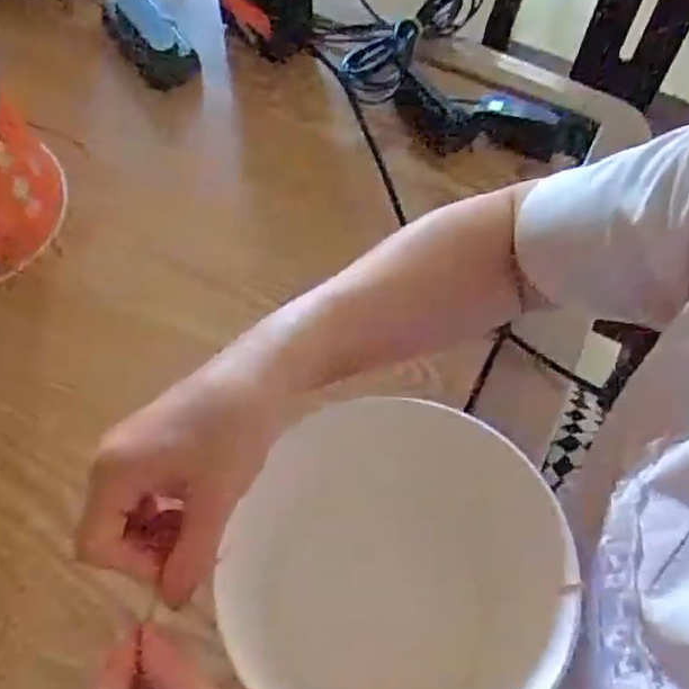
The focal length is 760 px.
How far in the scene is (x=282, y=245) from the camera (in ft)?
2.034

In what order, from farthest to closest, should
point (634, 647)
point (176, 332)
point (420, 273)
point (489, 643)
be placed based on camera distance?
point (176, 332)
point (489, 643)
point (420, 273)
point (634, 647)

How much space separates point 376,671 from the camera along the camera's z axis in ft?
1.530

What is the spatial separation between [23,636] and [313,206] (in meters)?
0.378

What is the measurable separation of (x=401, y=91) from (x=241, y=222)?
173 millimetres

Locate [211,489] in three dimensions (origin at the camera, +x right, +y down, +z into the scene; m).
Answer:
(-0.060, 0.065, 0.343)

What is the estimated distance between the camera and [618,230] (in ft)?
1.222

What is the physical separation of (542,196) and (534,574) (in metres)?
0.235

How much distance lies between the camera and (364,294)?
40.0 cm

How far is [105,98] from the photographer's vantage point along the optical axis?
2.072 ft

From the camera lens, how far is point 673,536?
331 millimetres

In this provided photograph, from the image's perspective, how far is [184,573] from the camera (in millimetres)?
346

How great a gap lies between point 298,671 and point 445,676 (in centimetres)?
8.9

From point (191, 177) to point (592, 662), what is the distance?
458 mm

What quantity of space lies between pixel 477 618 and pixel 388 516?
83 millimetres

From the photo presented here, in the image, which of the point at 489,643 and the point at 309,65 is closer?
the point at 489,643

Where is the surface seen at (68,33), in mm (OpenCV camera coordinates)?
(-263, -296, 720)

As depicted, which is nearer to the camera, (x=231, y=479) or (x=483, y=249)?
(x=231, y=479)

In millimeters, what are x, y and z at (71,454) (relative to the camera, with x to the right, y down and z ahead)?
(-179, 72, 501)

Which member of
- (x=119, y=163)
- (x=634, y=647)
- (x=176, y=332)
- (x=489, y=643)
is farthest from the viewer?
(x=119, y=163)

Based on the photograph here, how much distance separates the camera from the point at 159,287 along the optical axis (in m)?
0.570

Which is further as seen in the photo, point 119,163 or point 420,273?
point 119,163

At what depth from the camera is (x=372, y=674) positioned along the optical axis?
0.465 meters
